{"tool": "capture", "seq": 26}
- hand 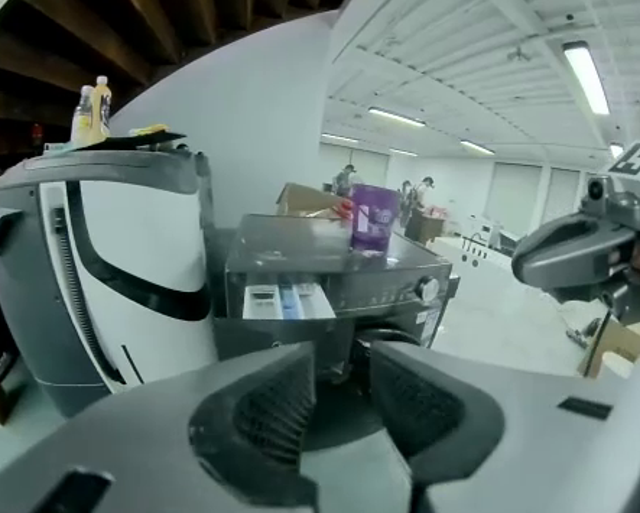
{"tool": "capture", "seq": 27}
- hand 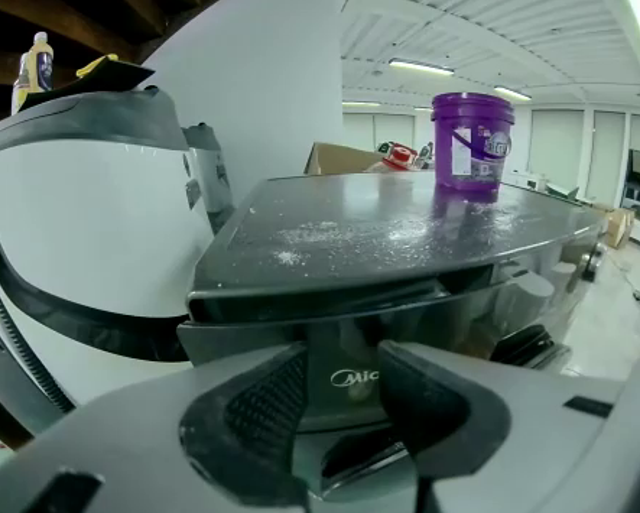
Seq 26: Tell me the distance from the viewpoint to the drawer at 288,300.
0.46 meters
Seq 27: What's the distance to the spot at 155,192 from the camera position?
0.31 meters
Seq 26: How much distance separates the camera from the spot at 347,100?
3.74 meters
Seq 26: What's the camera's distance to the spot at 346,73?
2.68 meters
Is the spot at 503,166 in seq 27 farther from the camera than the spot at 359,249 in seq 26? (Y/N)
N
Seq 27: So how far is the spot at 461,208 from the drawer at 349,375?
0.25 meters
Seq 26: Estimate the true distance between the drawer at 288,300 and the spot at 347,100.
4.66 meters
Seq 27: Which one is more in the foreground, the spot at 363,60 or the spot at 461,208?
the spot at 461,208
